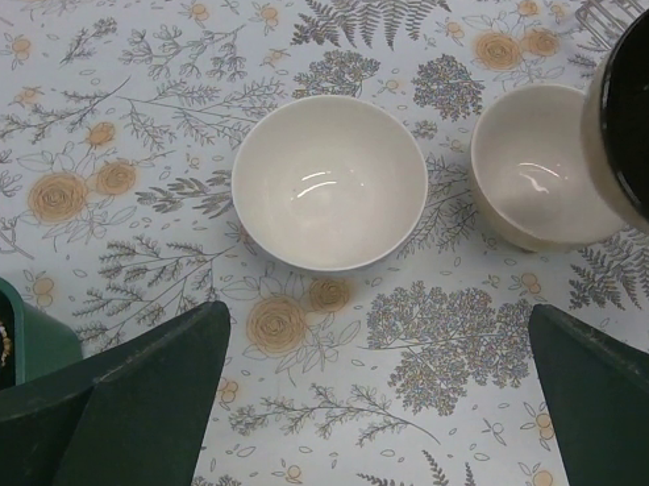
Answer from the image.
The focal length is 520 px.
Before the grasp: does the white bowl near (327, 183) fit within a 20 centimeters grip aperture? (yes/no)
Yes
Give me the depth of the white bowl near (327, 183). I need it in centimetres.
35.9
